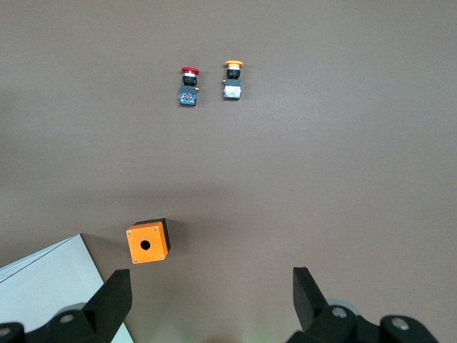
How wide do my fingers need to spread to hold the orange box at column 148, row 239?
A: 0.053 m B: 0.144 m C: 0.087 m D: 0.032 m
C
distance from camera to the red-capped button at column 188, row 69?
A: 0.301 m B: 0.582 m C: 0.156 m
B
